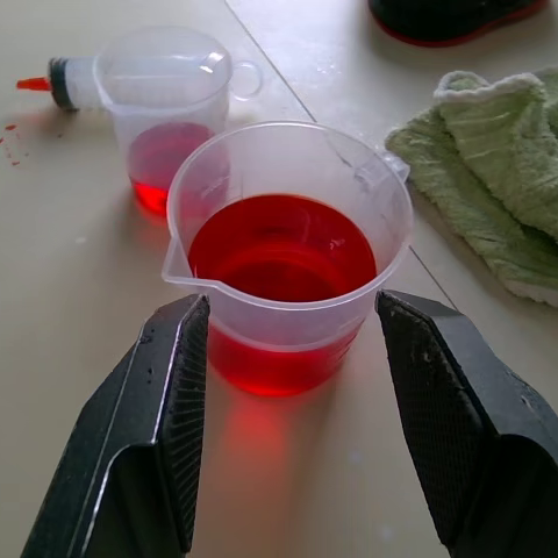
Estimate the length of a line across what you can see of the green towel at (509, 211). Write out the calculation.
Real span: about 13.4 cm
Edges: (509, 78), (509, 290)
Span in pixels = 290 - 78 = 212 px
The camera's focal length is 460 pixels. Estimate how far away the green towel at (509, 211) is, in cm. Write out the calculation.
Depth = focal length * real span / span in pixels = 460 * 13.4 / 212 = 29.1 cm
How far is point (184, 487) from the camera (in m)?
0.069
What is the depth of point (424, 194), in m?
0.327
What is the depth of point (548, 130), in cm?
28.5
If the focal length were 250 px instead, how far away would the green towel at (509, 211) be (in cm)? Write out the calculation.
Depth = focal length * real span / span in pixels = 250 * 13.4 / 212 = 15.8 cm
